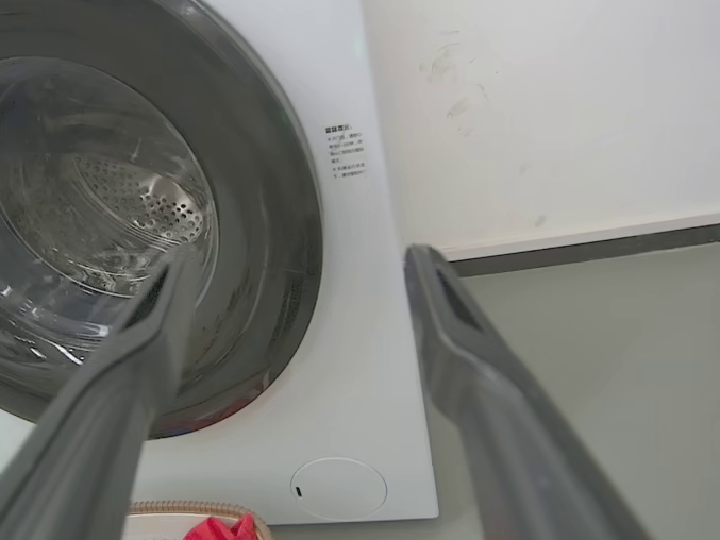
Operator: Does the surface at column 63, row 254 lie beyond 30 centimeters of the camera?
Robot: yes
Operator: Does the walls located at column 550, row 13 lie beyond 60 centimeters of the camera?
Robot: yes
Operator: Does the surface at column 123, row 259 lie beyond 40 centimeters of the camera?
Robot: yes
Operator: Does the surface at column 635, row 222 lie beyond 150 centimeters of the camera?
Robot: no
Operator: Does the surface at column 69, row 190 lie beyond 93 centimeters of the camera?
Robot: no
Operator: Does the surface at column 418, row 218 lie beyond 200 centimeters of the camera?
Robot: no
